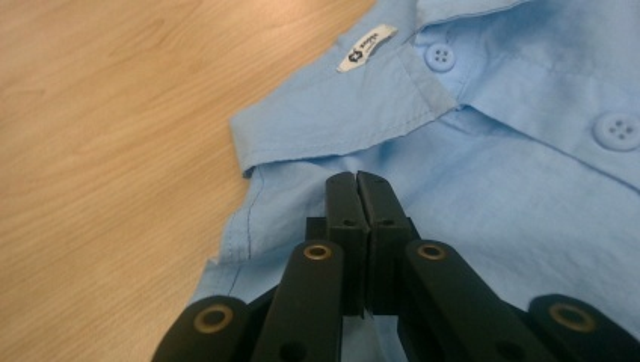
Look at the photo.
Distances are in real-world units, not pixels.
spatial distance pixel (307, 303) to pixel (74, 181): 14.3cm
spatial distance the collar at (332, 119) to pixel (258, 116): 3.2cm
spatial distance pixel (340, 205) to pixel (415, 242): 2.1cm
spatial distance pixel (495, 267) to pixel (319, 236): 5.1cm
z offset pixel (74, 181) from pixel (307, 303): 9.0cm
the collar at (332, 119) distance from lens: 13.6cm
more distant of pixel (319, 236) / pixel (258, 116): Pixel (258, 116)
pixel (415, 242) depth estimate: 7.3cm
